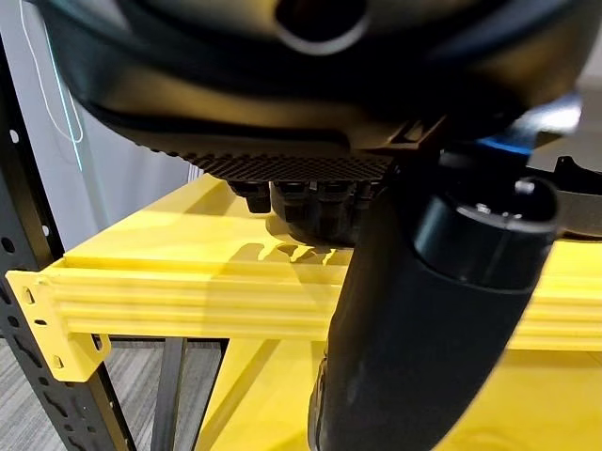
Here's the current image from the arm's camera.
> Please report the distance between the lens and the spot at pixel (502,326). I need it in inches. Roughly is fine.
2 in
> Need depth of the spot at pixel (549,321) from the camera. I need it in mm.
180 mm
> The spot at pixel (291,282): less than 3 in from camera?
no
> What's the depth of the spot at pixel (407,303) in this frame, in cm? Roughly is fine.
5 cm
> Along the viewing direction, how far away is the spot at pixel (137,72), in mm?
41 mm
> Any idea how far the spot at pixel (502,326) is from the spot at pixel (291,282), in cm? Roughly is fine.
15 cm
